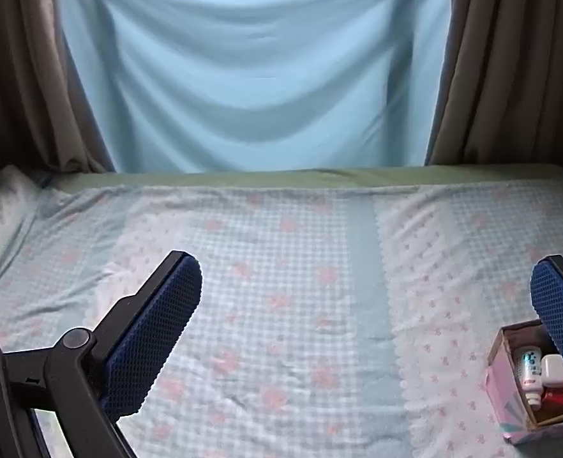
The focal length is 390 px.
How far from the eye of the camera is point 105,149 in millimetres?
1314

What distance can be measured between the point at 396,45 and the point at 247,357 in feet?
2.94

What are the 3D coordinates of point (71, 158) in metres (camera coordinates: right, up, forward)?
(-0.671, 0.177, 1.101)

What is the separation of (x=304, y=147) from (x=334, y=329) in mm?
710

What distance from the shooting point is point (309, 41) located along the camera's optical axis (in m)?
1.01

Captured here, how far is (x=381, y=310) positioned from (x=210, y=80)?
0.83 metres

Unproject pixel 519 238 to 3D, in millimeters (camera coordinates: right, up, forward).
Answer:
(508, -40, 745)

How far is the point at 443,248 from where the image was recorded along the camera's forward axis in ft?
2.52

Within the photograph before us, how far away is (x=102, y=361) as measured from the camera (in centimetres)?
8.0

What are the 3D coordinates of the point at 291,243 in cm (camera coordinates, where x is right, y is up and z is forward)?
(2.0, -3.1, 83.9)

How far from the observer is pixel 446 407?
53.1 cm

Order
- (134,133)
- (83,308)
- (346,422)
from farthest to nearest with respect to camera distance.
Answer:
(134,133), (83,308), (346,422)

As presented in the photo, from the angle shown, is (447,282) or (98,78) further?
(98,78)

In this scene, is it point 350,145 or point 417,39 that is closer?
point 417,39

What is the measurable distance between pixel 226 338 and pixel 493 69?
853 mm

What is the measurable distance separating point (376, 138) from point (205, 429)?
3.215ft

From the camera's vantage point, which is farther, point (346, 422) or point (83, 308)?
point (83, 308)

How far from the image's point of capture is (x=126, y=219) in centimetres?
94.2

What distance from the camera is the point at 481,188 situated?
876 millimetres

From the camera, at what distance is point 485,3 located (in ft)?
2.29

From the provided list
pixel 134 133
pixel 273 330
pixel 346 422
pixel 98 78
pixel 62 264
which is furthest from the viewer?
pixel 134 133

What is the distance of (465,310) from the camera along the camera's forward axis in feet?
2.14

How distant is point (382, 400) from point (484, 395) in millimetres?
160
